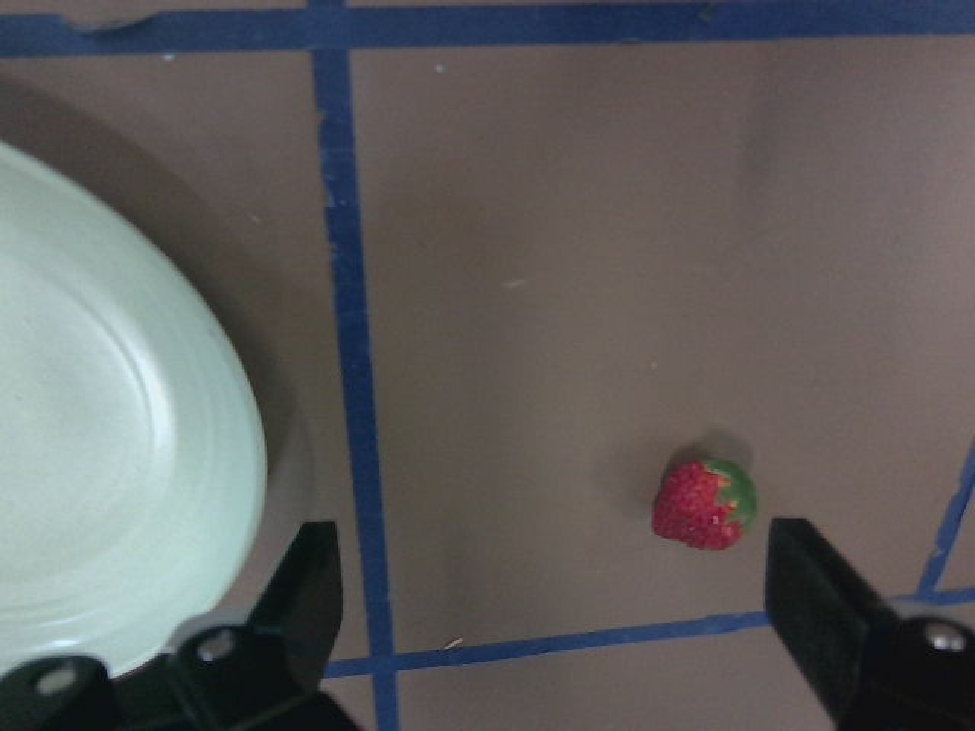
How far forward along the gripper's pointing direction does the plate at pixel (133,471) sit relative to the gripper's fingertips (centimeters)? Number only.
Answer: 6.1
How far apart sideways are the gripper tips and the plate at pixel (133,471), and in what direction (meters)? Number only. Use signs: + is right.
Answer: -0.128
